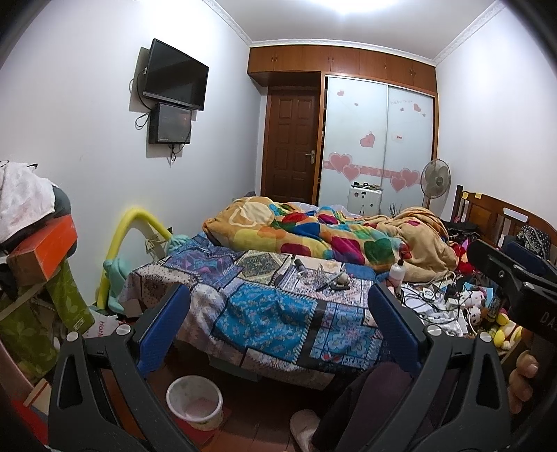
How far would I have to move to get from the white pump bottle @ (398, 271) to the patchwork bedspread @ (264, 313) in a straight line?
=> approximately 56.9 cm
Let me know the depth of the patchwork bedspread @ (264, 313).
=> approximately 58.1 cm
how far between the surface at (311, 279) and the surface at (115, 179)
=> approximately 120.3 cm
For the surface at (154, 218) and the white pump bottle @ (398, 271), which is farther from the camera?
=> the surface at (154, 218)
